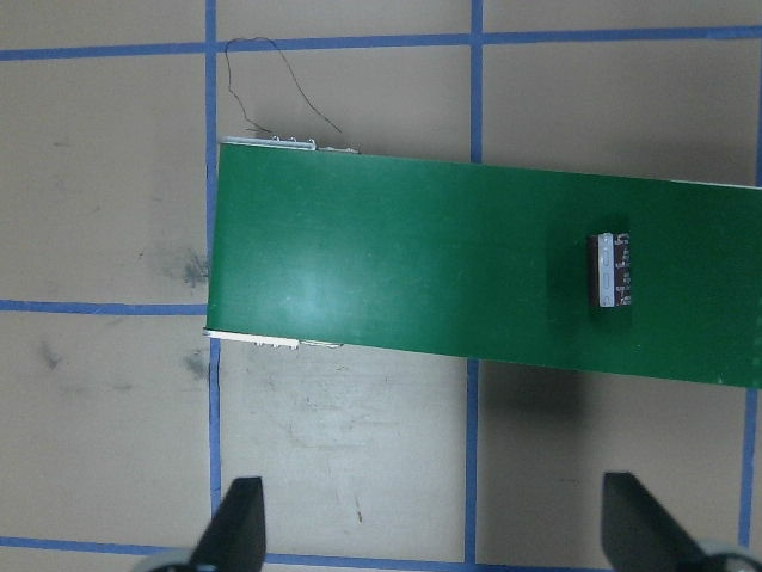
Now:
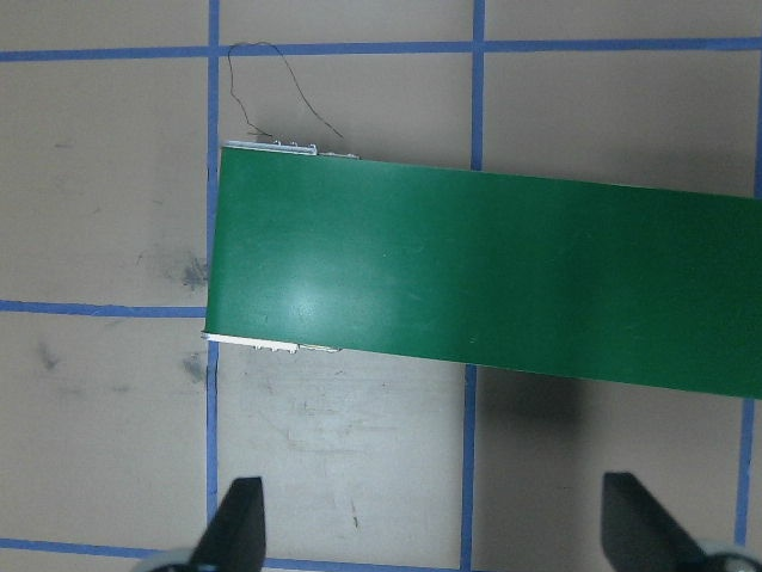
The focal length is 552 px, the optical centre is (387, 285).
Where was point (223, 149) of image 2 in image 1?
[222, 146]
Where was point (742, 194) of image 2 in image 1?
[743, 184]
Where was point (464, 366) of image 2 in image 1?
[464, 360]
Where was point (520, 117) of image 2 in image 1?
[519, 109]
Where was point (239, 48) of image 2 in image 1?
[236, 43]
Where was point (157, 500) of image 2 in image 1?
[161, 498]
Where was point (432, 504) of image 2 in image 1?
[436, 498]
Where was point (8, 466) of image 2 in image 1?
[13, 465]
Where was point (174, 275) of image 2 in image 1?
[175, 272]
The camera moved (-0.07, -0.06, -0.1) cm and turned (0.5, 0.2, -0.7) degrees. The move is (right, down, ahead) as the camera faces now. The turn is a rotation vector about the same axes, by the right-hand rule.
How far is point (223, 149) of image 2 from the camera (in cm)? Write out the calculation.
Same point in image 1: (222, 146)
Lens distortion: small
Without the rotation = (222, 146) rotated by (-0.5, -0.2, 0.7) degrees = (222, 149)
Shift in x = 222 - 223 = -1 px, too small to triangulate
Depth ≈ 44.2 cm
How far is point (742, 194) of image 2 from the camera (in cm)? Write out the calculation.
Same point in image 1: (743, 184)
Lens distortion: small
Without the rotation = (743, 184) rotated by (-0.5, -0.2, 0.7) degrees = (741, 194)
Shift in x = 741 - 742 = -1 px, too small to triangulate
Depth ≈ 47.6 cm
